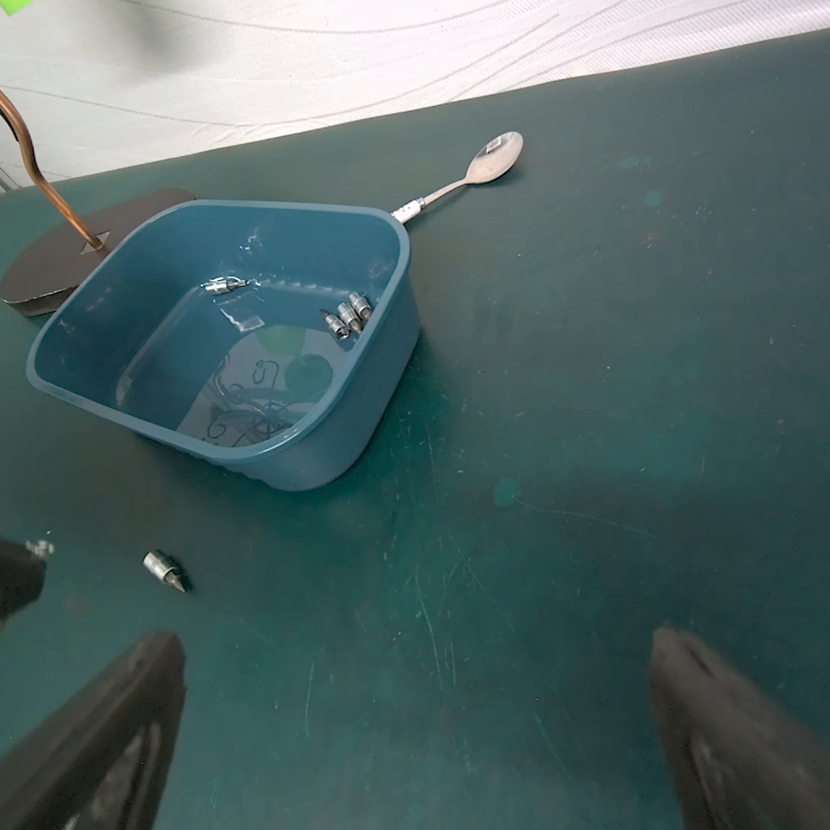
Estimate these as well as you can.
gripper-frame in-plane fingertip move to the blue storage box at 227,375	0.127 metres left, 0.061 metres down.
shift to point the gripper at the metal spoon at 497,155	0.075 metres right, 0.069 metres up.
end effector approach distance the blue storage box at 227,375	0.253 metres.
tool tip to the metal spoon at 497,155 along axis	0.371 metres.
